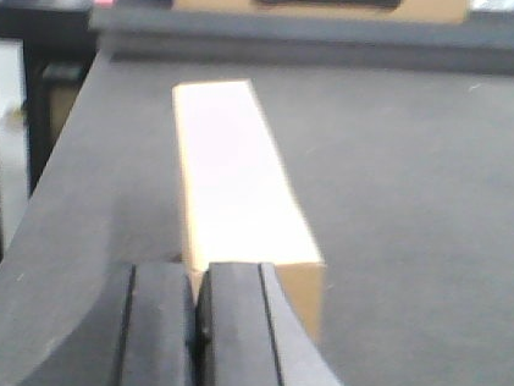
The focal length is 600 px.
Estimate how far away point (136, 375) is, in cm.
7.6
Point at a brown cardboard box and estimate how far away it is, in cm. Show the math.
Position in the image: (243, 216)
Edges: (183, 215), (299, 207)
Size in pixels = √((299 − 183)² + (215 − 207)²) = 116 px
Real size ≈ 5.8 cm
Depth = focal length × real size ÷ size in pixels = 600 × 5.8 ÷ 116 = 30.0 cm
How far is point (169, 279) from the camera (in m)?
0.099
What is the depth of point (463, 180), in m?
0.658
